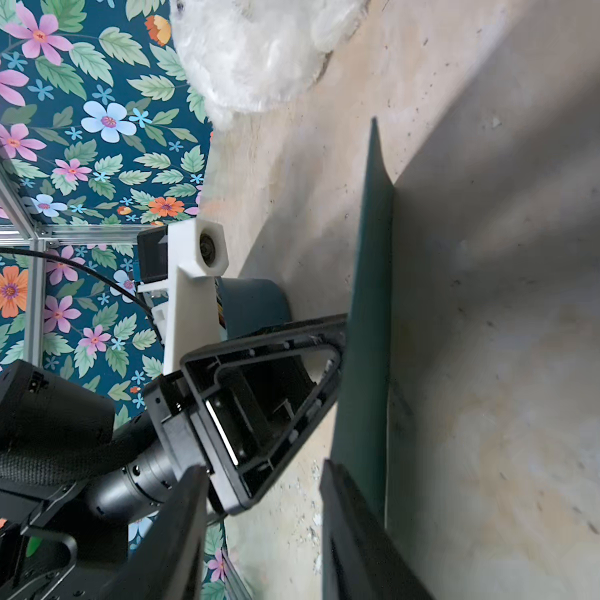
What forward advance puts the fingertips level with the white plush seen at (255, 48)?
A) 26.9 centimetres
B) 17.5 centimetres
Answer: B)
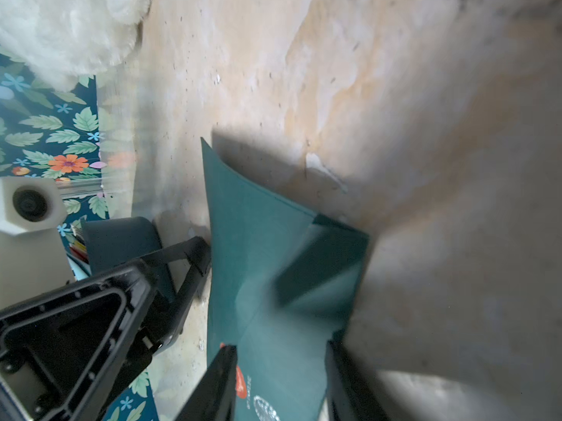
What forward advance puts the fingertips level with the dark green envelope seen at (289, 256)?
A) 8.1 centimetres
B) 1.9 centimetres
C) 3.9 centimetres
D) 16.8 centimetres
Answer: B)
